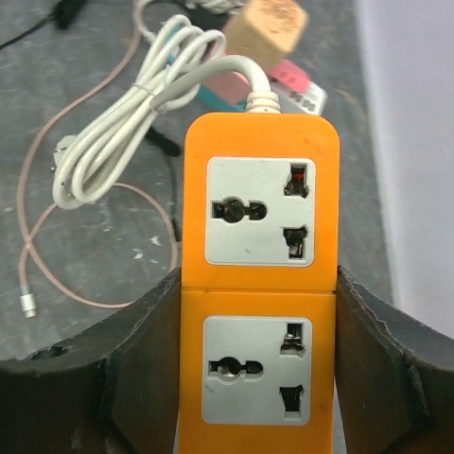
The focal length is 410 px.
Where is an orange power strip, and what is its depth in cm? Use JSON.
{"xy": [261, 156], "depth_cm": 12.5}
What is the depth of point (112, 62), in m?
0.45
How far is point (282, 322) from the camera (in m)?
0.12
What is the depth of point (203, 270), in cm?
12.6
